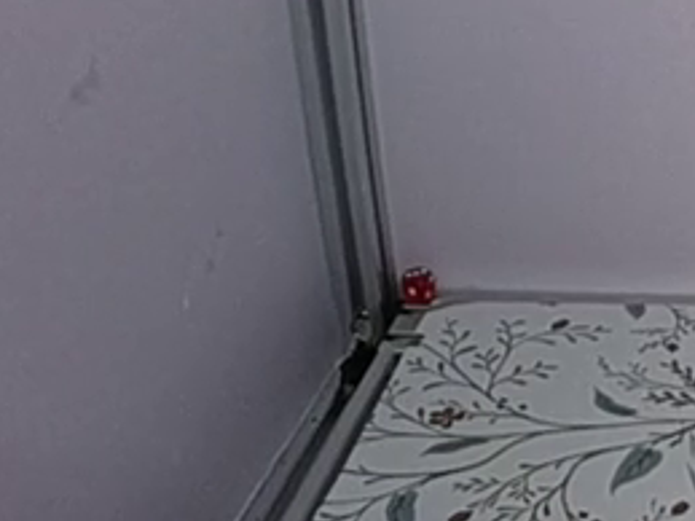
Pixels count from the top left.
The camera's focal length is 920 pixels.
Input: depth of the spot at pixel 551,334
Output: roughly 45.7 centimeters
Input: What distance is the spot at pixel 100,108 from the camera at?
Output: roughly 32.8 centimeters
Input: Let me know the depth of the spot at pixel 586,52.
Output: roughly 46.1 centimeters
